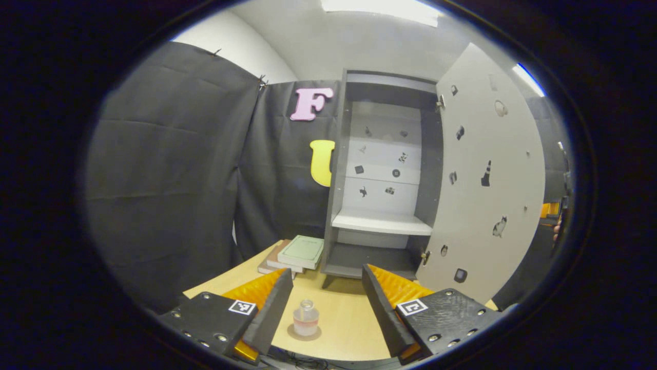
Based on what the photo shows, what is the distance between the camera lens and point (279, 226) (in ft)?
3.830

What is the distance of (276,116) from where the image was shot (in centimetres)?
119.5

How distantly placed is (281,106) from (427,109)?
3.661ft

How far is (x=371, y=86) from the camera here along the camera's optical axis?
0.556 meters

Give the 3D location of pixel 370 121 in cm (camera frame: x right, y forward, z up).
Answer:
(24.8, 83.0, 42.8)

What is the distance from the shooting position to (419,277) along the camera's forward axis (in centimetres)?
46.8

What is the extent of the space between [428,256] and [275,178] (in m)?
1.099

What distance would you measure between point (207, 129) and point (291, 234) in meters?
1.077

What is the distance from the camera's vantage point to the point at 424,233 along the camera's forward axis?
505mm

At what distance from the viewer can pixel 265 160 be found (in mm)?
1161

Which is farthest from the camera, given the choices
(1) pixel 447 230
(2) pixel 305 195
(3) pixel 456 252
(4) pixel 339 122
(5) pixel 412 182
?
(2) pixel 305 195

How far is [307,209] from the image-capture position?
1.122 meters

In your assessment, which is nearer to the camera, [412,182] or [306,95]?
[412,182]

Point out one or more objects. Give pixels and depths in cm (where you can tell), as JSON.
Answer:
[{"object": "grey cabinet", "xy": [382, 223], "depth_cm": 60.5}, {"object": "small glass bottle", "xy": [306, 317]}]

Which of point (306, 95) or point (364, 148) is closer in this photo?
point (364, 148)

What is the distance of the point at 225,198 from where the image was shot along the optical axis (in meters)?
1.031

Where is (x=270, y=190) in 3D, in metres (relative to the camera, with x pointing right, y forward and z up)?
(-0.418, 1.170, -0.024)

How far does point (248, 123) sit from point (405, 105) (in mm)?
1190
